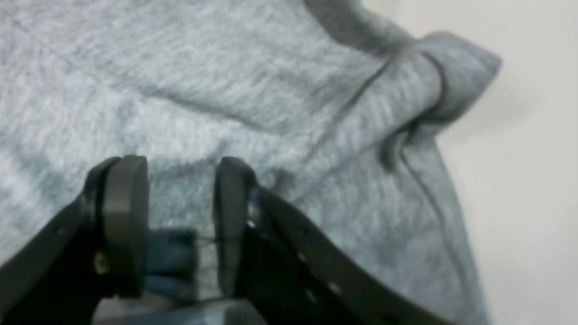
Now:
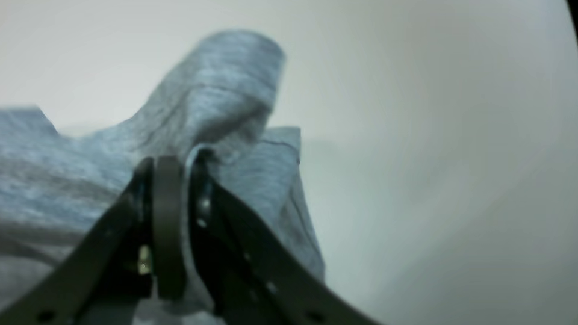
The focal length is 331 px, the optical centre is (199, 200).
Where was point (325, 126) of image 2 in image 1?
[527, 78]
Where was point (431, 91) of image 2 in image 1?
out of view
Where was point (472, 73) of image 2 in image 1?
out of view
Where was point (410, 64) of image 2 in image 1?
out of view
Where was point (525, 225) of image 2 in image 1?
out of view
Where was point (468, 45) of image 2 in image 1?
out of view
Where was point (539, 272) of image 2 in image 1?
out of view
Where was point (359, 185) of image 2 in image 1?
out of view
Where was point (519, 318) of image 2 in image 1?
out of view
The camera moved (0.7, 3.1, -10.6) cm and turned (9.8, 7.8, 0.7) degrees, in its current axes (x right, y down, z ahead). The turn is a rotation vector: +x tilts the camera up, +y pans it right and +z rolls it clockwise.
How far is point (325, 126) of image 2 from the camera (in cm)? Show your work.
Match in image 1: (527, 78)
Lens distortion: too large to triangulate
Depth by eye ≈ 24.1 cm
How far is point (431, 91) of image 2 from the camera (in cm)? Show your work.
Match in image 1: out of view, so can't triangulate
Depth by eye ≈ 26.3 cm
